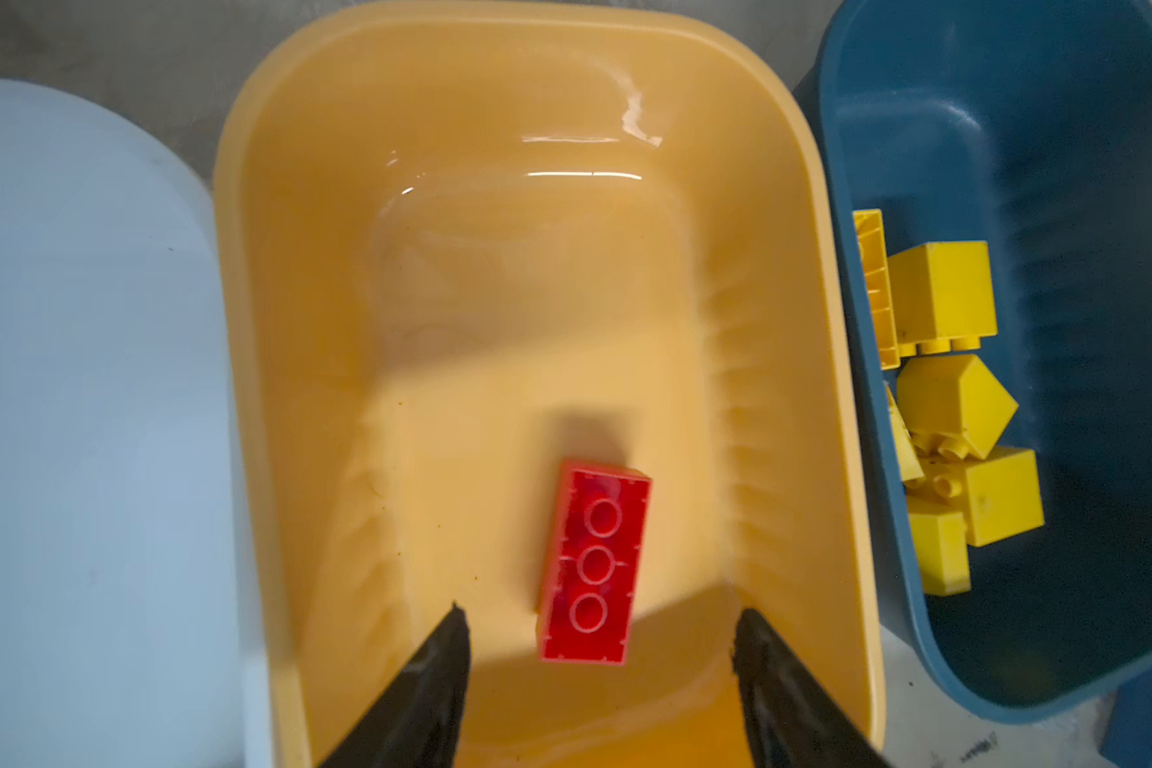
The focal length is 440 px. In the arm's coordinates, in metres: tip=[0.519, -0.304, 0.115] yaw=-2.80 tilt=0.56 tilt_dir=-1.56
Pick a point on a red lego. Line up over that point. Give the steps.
Red lego: at (601, 501)
Where the gripper would land: (562, 546)
Error right in the picture ≈ 0.014 m
Error up in the picture ≈ 0.014 m
Picture right, in the arm's axes = (cos(yaw), sin(yaw)) = (cos(-2.80), sin(-2.80)) = (-0.942, -0.335)
Picture up, in the arm's axes = (-sin(yaw), cos(yaw)) = (0.335, -0.942)
Move = error right × picture right + error up × picture up = 0.014 × (-0.942, -0.335) + 0.014 × (0.335, -0.942) = (-0.008, -0.018) m
New position = tip + move = (0.519, -0.304) + (-0.008, -0.018) = (0.511, -0.322) m
Length of the move = √((-0.008)² + (-0.018)²) = 0.01970 m
Lined up already (within 0.02 m)? 0.01970 < 0.02, so yes
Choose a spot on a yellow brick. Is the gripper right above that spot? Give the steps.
Yellow brick: at (936, 523)
Where the gripper would land: (562, 546)
Error right in the picture ≈ 0.153 m
Error up in the picture ≈ 0.000 m
Picture right, in the arm's axes = (cos(yaw), sin(yaw)) = (cos(-2.80), sin(-2.80)) = (-0.942, -0.335)
Picture up, in the arm's axes = (-sin(yaw), cos(yaw)) = (0.335, -0.942)
Move = error right × picture right + error up × picture up = 0.153 × (-0.942, -0.335) + 0.000 × (0.335, -0.942) = (-0.144, -0.051) m
New position = tip + move = (0.519, -0.304) + (-0.144, -0.051) = (0.375, -0.355) m
Length of the move = √((-0.144)² + (-0.051)²) = 0.153 m
Lined up (within 0.02 m)? 0.153 ≥ 0.02, so no
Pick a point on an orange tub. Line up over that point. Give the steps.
Orange tub: at (523, 210)
Where the gripper would land: (562, 546)
Error right in the picture ≈ -0.013 m
Error up in the picture ≈ 0.118 m
Picture right, in the arm's axes = (cos(yaw), sin(yaw)) = (cos(-2.80), sin(-2.80)) = (-0.942, -0.335)
Picture up, in the arm's axes = (-sin(yaw), cos(yaw)) = (0.335, -0.942)
Move = error right × picture right + error up × picture up = -0.013 × (-0.942, -0.335) + 0.118 × (0.335, -0.942) = (0.052, -0.107) m
New position = tip + move = (0.519, -0.304) + (0.052, -0.107) = (0.571, -0.411) m
Length of the move = √(0.052² + (-0.107)²) = 0.119 m
Lined up already (within 0.02 m)? 0.119 ≥ 0.02, so no
